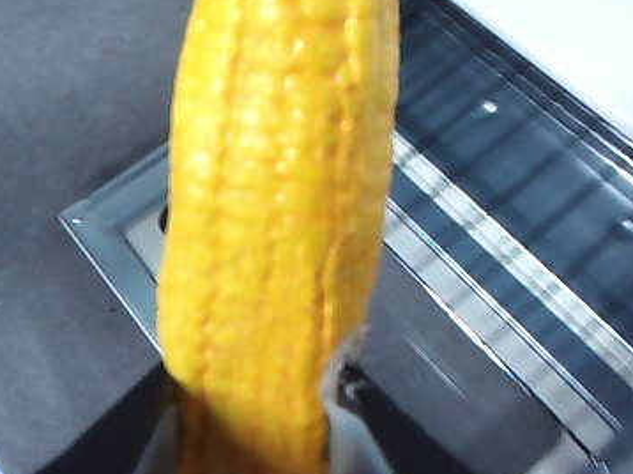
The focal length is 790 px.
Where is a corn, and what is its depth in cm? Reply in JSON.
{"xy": [285, 94], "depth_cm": 10.4}
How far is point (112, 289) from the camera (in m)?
0.463
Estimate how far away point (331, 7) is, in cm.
10.3
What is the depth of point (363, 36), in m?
0.105
